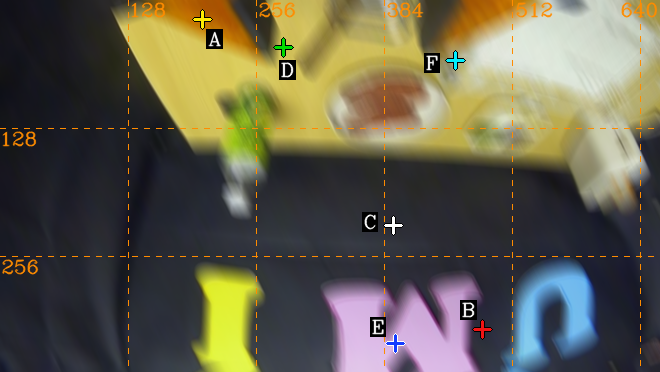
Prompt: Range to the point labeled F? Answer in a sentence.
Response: The estimated depth of the point labeled F from the camera is 26.3 cm.

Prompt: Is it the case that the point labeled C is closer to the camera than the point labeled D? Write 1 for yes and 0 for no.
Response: 0

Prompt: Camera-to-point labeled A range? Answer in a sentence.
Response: The range from the camera to the point labeled A is 8.9 cm.

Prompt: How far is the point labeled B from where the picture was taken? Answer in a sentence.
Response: The estimated depth of the point labeled B from the camera is 51.3 cm.

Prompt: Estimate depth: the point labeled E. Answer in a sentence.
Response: The z-distance from the camera to the point labeled E is 51.9 cm.

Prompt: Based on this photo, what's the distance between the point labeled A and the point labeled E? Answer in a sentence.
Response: The distance of the point labeled A from the point labeled E is about 65.4 cm.

